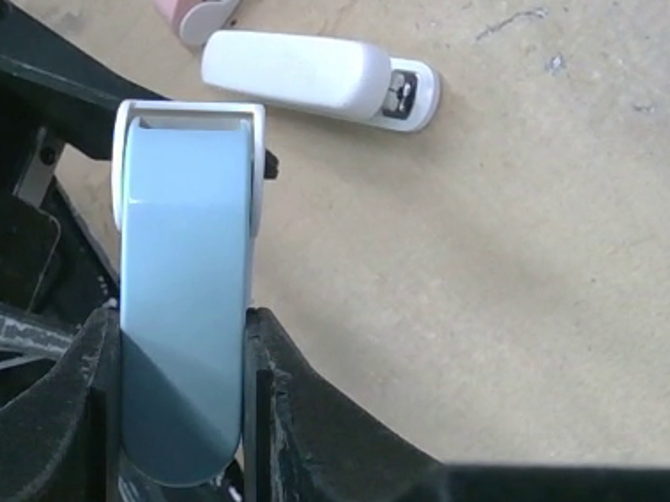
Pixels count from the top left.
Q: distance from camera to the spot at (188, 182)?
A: 12.8 centimeters, roughly.
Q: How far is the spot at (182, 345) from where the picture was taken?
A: Depth: 13.0 centimeters.
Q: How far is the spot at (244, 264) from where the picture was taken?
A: Depth: 13.1 centimeters.
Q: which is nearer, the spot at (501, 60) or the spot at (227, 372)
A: The spot at (227, 372) is nearer.
